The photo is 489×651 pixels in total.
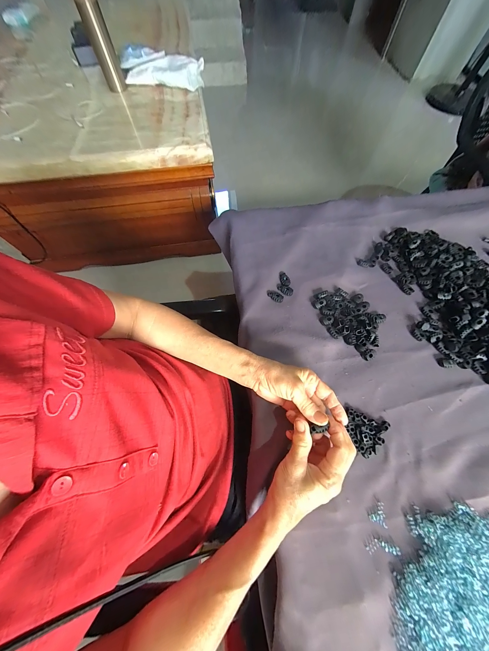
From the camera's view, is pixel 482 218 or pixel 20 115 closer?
pixel 482 218

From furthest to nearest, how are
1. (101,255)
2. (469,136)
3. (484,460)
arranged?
(101,255) → (469,136) → (484,460)

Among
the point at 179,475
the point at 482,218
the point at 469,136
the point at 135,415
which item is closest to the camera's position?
the point at 135,415

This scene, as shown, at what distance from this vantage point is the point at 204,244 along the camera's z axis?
3.495 ft

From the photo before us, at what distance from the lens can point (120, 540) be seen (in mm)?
193

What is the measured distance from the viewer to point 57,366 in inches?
6.51

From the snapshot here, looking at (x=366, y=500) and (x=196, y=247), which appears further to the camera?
(x=196, y=247)

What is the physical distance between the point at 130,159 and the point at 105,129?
177 millimetres

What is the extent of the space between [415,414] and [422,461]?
0.061 m

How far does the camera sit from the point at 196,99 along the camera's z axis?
2.670ft

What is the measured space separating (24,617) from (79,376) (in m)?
0.144

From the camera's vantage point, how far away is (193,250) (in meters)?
1.089

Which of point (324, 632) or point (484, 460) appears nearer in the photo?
point (324, 632)

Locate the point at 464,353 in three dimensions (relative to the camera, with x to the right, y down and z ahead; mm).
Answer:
(367, 46, 356)

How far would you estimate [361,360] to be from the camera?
35.7cm

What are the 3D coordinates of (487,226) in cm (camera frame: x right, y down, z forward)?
(55.9, -22.8, 49.2)

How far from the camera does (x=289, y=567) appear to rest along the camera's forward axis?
0.256m

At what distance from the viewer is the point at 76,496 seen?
0.171 meters

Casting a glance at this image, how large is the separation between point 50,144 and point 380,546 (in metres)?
1.248

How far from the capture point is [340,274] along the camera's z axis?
41.9 cm

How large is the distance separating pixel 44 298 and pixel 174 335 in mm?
146

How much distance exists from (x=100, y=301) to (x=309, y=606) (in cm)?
42.2

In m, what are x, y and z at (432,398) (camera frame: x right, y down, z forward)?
(0.294, 0.114, 0.334)
